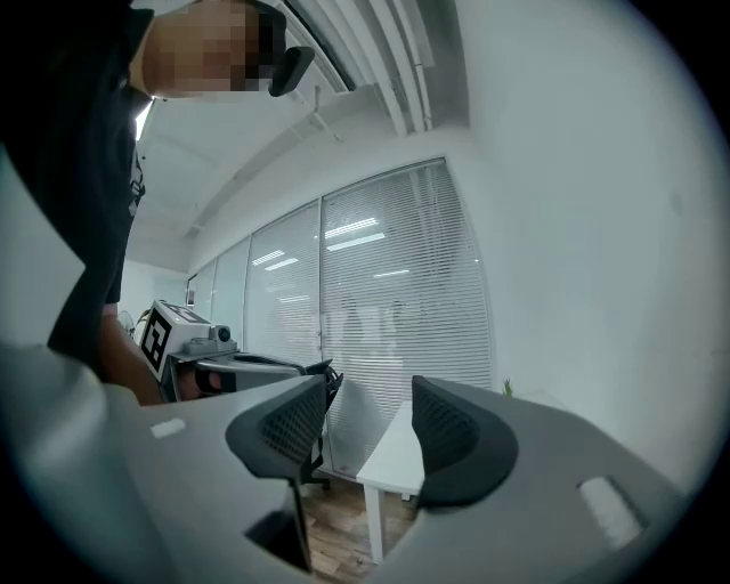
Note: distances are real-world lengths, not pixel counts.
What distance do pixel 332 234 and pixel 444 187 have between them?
94.6 centimetres

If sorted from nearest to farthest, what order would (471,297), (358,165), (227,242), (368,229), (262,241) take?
(471,297) → (368,229) → (358,165) → (262,241) → (227,242)

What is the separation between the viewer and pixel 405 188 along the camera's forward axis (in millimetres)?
1197

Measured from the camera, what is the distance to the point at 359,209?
1.32 m

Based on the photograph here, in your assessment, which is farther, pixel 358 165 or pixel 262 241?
pixel 262 241

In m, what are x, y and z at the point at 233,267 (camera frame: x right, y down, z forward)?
(-1.797, -0.323, 2.029)

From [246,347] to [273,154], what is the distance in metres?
2.65

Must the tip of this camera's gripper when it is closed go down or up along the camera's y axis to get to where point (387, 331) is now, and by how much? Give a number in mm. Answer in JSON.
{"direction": "down", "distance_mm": 210}

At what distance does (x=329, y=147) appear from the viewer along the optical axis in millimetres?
1631

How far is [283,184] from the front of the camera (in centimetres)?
183.7

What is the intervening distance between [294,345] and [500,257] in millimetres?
1624

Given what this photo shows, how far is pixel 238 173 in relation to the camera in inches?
83.45

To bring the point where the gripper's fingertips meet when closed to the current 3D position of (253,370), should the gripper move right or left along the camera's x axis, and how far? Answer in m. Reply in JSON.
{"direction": "left", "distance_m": 0.088}

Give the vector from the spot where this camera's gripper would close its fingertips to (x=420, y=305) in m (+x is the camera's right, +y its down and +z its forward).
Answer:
(0.358, 0.036, 0.932)

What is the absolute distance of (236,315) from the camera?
71.46 inches

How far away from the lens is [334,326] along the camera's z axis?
49.05 inches

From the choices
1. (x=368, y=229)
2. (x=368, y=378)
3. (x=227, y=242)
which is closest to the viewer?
(x=368, y=378)

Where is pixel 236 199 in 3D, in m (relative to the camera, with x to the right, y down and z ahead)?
(-2.248, -1.626, 2.422)

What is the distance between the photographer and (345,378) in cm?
115.5

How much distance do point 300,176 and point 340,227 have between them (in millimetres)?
1037

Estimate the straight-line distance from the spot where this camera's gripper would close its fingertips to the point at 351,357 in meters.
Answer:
1.14

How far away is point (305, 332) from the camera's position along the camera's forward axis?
1.33m

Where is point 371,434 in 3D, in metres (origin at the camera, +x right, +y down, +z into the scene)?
(0.052, 1.012, 1.010)

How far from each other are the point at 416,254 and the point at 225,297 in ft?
8.10

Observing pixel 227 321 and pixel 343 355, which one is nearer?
pixel 343 355

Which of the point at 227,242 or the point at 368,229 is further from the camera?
the point at 227,242

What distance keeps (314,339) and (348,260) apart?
2.185 feet
